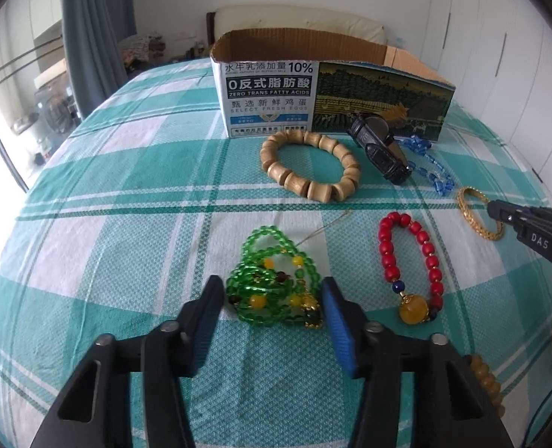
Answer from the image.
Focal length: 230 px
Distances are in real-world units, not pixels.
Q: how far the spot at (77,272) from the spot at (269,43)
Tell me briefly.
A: Roughly 384 millimeters in a straight line.
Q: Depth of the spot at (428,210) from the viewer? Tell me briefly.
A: About 164 millimeters.
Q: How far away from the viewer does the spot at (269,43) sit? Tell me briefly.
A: Maybe 282 millimeters.
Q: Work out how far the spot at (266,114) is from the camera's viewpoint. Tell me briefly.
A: Estimated at 201 millimeters.
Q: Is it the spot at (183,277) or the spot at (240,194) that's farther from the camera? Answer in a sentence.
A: The spot at (240,194) sits farther back.
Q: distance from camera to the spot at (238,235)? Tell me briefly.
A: Roughly 145 millimeters.
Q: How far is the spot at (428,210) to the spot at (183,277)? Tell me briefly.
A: Estimated: 192 millimeters.
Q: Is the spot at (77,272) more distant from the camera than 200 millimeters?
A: no
